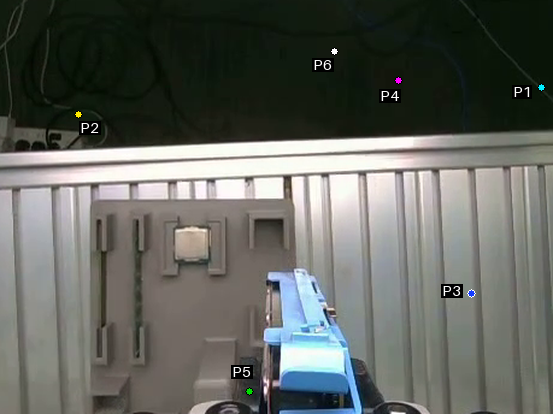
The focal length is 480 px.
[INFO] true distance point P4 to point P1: 0.42 m.
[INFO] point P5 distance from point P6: 1.30 m.
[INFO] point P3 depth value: 0.51 m.
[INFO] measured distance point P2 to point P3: 1.13 m.
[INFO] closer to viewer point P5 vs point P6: Point P5.
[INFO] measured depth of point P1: 1.36 m.
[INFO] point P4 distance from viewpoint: 1.33 m.
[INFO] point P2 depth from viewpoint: 1.29 m.
